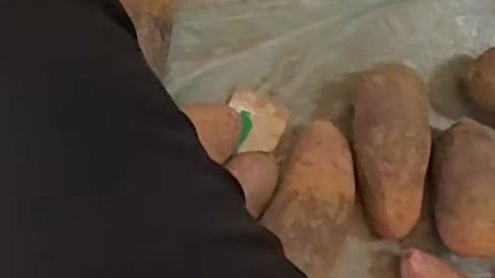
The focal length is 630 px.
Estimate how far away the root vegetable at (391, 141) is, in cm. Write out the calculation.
Edges: (391, 64), (395, 240)
Actual span ≈ 17.3 cm
Span in the image = sqrt((395 - 391)^2 + (240 - 64)^2) = 176 px
Depth = focal length * actual span / span in the image = 630 * 17.3 / 176 = 61.9 cm
